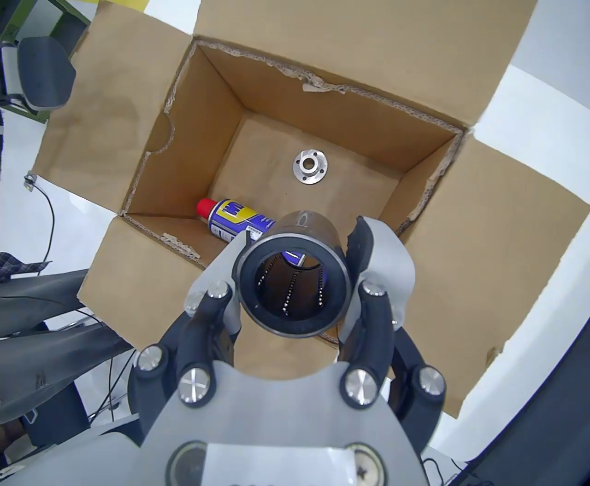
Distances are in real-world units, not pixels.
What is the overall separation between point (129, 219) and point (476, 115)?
1.238ft

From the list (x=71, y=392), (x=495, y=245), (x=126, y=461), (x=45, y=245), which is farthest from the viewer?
(x=45, y=245)

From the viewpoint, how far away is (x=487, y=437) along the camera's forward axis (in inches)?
12.45

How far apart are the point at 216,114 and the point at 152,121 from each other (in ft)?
0.34

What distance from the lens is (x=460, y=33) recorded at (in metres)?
0.16

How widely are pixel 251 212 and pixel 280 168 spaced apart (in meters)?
0.10

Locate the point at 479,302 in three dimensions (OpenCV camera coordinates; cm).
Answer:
(17.2, 5.8, 18.0)

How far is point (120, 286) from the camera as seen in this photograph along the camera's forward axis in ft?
0.83

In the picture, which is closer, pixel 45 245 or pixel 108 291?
pixel 108 291

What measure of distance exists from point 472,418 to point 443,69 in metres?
0.50

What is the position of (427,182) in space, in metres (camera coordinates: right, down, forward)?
(0.130, -0.050, 0.193)

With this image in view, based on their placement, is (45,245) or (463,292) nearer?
(463,292)

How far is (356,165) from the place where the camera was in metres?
0.34

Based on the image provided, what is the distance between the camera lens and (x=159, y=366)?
70 millimetres

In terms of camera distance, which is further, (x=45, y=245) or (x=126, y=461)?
(x=45, y=245)

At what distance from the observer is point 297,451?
4.5 cm

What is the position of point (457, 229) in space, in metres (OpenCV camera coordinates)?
(0.150, -0.006, 0.182)

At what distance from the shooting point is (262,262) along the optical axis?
104mm

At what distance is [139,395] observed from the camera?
66mm

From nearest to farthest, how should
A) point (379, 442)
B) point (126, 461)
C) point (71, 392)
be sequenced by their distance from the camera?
1. point (379, 442)
2. point (126, 461)
3. point (71, 392)

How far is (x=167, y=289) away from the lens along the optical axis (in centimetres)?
24.3

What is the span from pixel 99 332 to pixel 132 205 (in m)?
0.69

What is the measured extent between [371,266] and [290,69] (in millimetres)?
229
